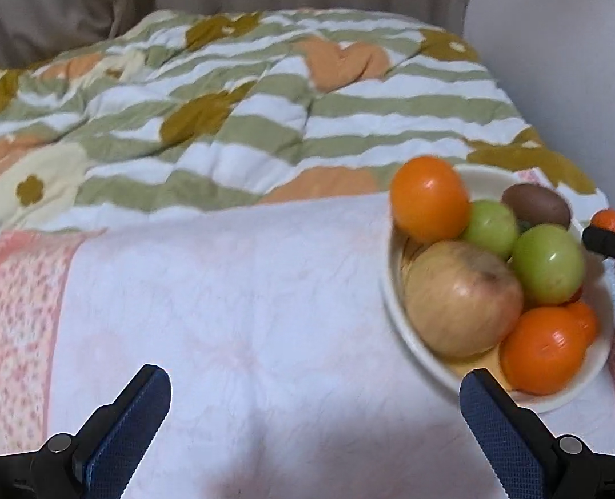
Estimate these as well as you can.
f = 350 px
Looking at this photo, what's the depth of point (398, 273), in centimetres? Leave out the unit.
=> 22.7
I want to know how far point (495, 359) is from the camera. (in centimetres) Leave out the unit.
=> 20.8
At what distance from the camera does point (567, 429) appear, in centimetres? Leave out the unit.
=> 17.8
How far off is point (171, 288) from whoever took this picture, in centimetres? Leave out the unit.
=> 24.6
